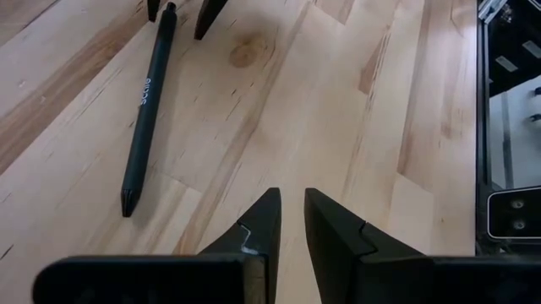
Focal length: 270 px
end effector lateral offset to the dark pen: 8 centimetres left
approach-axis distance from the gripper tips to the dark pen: 5 centimetres
